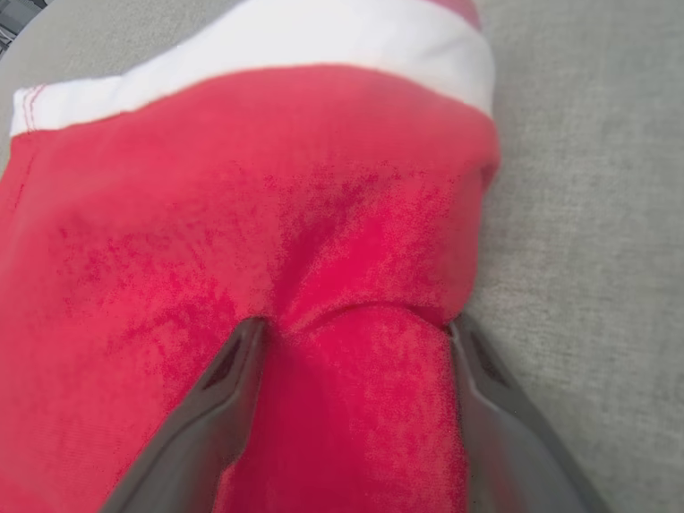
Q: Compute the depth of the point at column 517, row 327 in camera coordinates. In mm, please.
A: approx. 83 millimeters
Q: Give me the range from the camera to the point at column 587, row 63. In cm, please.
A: approx. 9.3 centimeters
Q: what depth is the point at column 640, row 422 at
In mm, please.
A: approx. 68 millimeters
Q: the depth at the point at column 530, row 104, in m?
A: approx. 0.097 meters
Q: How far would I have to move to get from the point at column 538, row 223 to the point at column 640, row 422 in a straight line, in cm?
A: approx. 4.0 centimeters
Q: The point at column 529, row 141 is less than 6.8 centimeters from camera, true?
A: no
